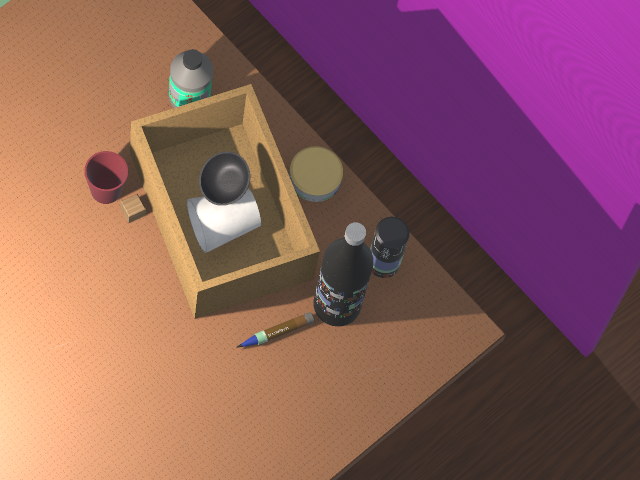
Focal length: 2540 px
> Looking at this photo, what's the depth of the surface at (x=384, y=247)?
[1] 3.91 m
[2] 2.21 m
[1]
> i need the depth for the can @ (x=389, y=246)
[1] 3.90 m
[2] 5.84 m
[1]
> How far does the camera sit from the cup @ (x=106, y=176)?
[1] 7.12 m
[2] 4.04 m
[2]
